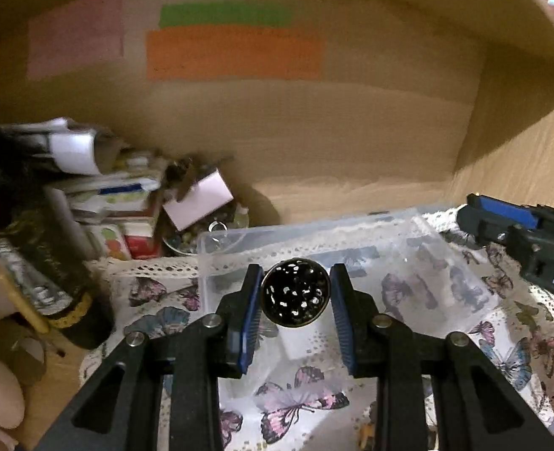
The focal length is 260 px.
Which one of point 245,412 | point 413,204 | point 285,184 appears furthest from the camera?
point 413,204

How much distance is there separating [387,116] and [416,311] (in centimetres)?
27.0

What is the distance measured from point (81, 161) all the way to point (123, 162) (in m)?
0.079

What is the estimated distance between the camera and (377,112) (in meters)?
0.325

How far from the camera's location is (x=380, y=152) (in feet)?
1.211

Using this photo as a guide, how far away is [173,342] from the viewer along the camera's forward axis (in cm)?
7.6

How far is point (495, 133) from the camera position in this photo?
30.7 centimetres

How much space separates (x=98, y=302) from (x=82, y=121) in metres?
0.211

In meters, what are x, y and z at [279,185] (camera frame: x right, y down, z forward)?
(0.003, -0.056, 0.367)

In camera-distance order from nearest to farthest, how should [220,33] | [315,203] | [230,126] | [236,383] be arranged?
[236,383] < [220,33] < [230,126] < [315,203]

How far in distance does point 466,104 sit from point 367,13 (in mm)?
256

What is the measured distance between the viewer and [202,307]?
181mm

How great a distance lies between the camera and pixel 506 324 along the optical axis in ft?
0.734

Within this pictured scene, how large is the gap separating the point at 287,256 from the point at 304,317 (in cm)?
20.9

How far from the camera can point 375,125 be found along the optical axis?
0.337 m

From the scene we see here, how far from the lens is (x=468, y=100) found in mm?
329

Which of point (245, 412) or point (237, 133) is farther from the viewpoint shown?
point (237, 133)

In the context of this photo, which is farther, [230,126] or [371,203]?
[371,203]

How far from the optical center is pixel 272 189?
1.208 feet

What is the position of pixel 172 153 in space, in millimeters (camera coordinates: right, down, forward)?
(-132, -88, 298)

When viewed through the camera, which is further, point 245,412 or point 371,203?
point 371,203

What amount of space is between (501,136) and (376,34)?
0.276 meters

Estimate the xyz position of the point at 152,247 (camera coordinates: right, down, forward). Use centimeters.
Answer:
(-13.0, 2.5, 24.8)
